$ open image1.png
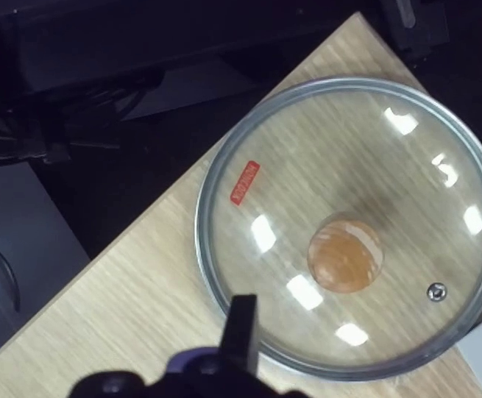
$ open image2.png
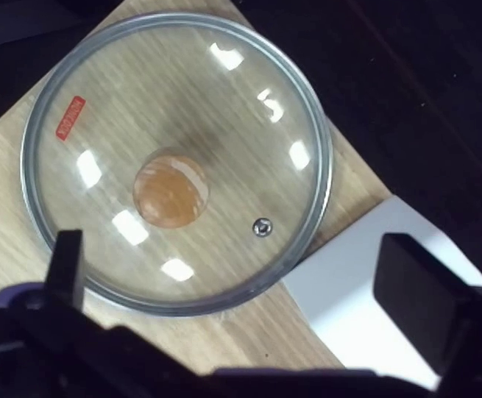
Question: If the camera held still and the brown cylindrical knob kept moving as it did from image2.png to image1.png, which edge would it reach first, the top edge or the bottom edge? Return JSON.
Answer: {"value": "the bottom edge"}

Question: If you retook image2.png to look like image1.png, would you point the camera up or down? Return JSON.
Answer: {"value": "up"}

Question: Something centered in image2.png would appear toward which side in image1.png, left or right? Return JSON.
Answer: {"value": "right"}

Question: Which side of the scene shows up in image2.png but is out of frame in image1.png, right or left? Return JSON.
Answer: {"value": "right"}

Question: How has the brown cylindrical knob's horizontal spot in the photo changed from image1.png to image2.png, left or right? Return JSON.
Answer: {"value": "left"}

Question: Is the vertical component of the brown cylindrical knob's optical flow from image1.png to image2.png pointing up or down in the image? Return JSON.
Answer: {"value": "up"}

